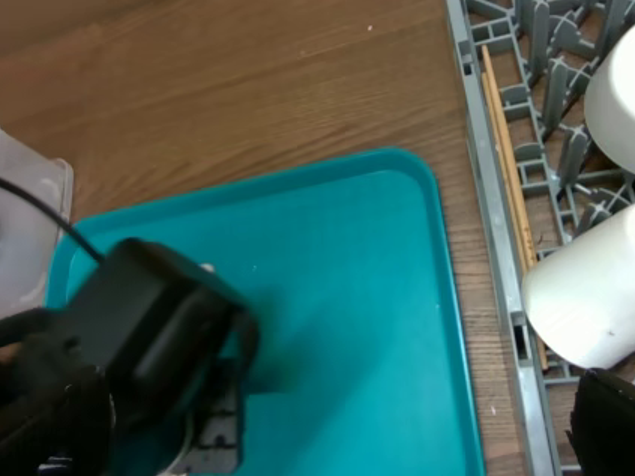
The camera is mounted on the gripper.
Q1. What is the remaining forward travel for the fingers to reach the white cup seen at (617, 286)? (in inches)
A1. About 5.6 in.

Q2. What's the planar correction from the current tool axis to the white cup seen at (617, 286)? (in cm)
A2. Right: 14.3 cm, then down: 6.6 cm.

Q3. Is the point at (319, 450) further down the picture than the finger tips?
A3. Yes.

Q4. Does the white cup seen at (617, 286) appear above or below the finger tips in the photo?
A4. Above.

